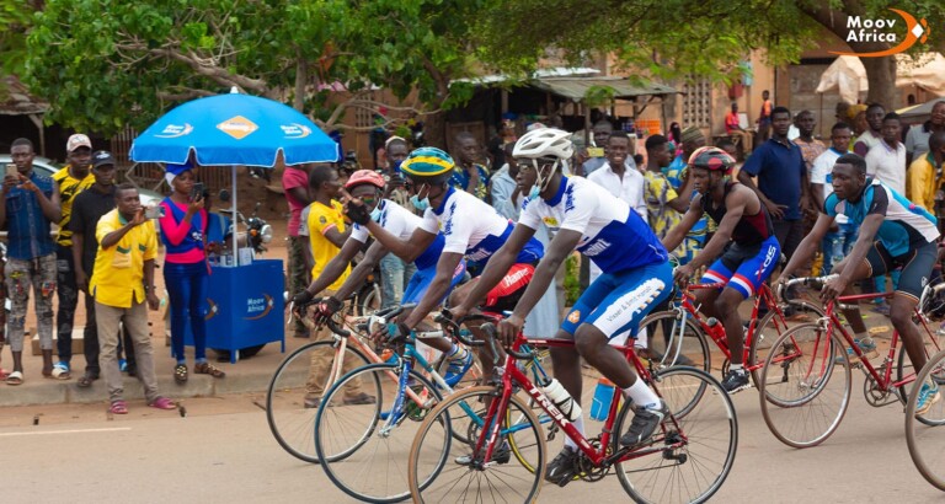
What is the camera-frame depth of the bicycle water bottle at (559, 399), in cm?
616.8
